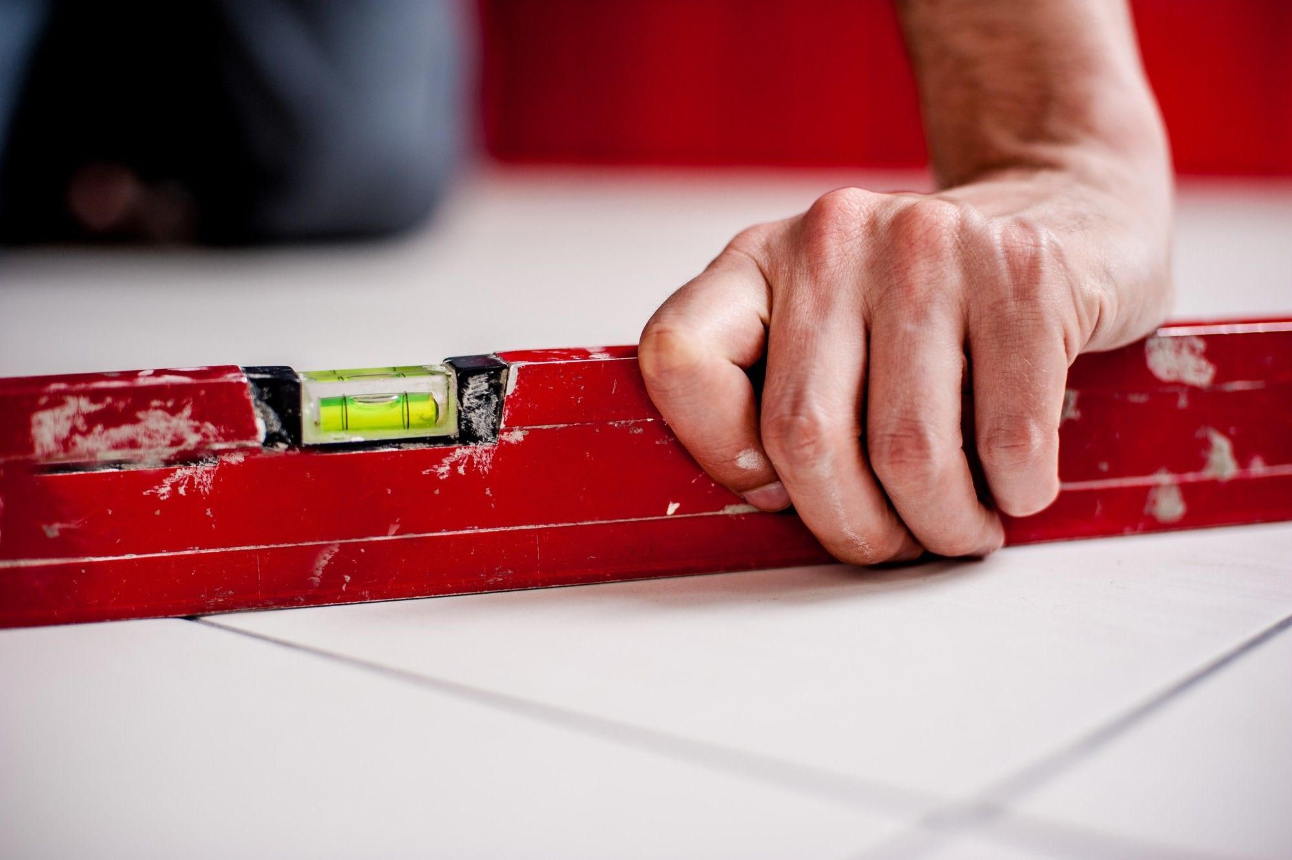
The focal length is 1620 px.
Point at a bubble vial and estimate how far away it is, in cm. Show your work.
Position in the image: (377, 404)
Opposite edges: (301, 408), (455, 399)
Size in the image = sqrt((455 - 301)^2 + (408 - 399)^2) = 154 px
True size: about 3.5 cm
Distance = focal length * true size / size in the image = 1620 * 3.5 / 154 = 36.8 cm
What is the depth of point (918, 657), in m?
0.345
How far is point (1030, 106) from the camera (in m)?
0.474
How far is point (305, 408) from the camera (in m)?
0.362
